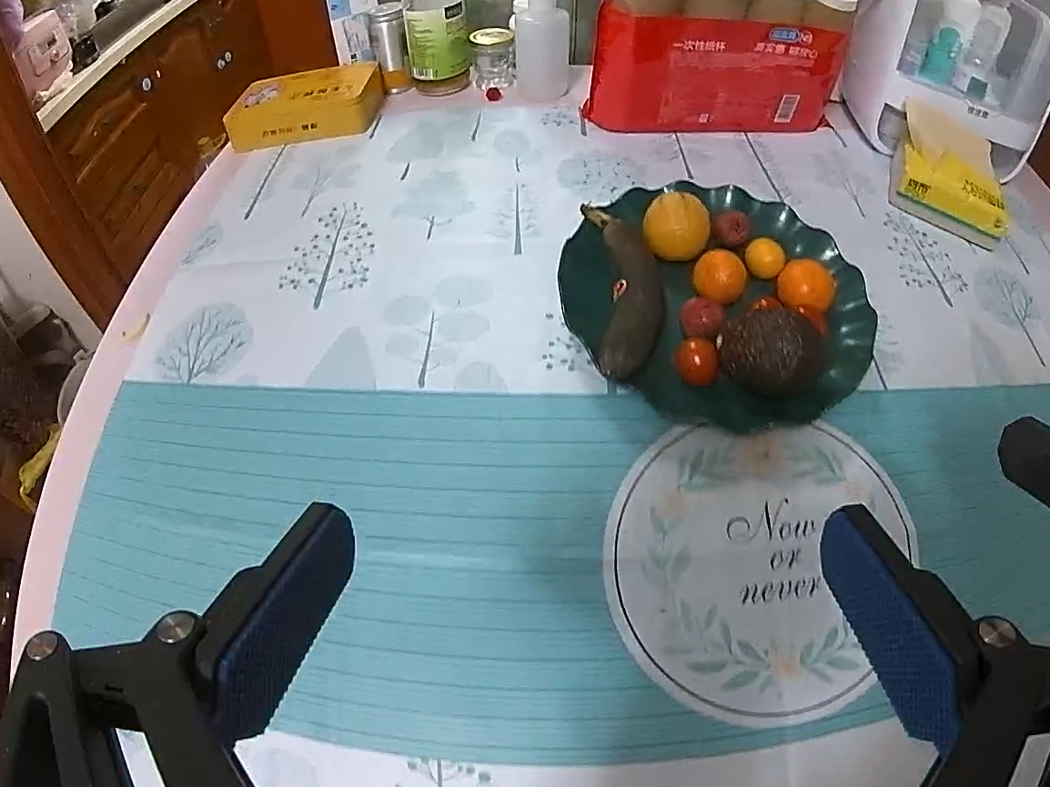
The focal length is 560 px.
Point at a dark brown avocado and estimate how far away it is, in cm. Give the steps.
Pixel: (772, 351)
Edge pixels: (750, 393), (792, 310)
Span in the image = √((792 - 750)² + (393 - 310)²) = 93 px
Actual span ≈ 5.9 cm
Distance from the camera = focal length × actual span / span in the image = 560 × 5.9 / 93 = 35.5 cm
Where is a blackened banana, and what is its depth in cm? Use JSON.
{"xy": [635, 308], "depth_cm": 36.6}
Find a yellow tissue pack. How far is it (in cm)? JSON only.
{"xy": [949, 181], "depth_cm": 46.7}
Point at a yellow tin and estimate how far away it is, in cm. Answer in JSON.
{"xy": [307, 105], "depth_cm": 52.7}
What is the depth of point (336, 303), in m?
0.410
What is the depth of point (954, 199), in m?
0.472
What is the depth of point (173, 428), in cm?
33.4
